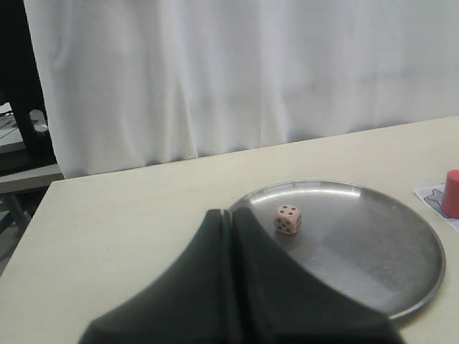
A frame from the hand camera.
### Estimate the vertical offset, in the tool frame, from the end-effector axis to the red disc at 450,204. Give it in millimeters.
Down by 147 mm.

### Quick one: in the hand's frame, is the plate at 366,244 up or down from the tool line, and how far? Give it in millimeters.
Down by 171 mm.

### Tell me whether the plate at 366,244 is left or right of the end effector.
Right.

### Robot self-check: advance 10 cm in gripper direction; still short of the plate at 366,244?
Yes.

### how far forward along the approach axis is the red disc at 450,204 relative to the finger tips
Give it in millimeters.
307 mm.

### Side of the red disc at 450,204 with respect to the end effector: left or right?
Right.

